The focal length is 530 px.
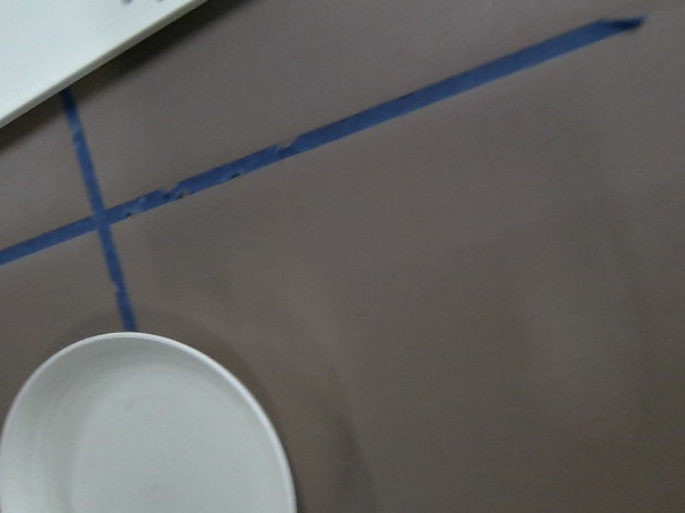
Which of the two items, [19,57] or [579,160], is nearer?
[579,160]

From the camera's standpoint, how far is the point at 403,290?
29.0 centimetres

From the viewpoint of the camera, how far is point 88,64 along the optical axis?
32.7cm

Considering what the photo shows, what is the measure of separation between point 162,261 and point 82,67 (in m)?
0.130

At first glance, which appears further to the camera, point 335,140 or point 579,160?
point 335,140

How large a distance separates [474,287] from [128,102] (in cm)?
23.7

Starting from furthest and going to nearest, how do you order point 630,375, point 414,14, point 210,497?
point 210,497 > point 414,14 > point 630,375

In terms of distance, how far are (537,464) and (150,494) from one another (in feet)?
0.767

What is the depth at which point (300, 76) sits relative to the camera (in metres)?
0.300

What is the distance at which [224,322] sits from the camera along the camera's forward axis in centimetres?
31.8

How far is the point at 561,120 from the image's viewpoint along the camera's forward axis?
0.875 ft

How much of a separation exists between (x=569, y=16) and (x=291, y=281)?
7.90 inches

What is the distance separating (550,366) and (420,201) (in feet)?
0.360

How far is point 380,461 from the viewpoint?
296mm

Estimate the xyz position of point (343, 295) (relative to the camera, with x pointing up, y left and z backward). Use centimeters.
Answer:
(-2.2, 0.0, -29.9)

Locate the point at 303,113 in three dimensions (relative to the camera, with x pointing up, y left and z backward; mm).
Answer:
(81, 22, -300)

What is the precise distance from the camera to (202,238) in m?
0.319

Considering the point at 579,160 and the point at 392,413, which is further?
the point at 392,413

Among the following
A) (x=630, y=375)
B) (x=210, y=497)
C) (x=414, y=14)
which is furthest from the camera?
(x=210, y=497)

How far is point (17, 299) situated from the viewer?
356 mm

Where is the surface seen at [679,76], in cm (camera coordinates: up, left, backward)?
(8.6, -16.2, -25.2)

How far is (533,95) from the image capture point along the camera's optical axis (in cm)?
27.0

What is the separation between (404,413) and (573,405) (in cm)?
8.8
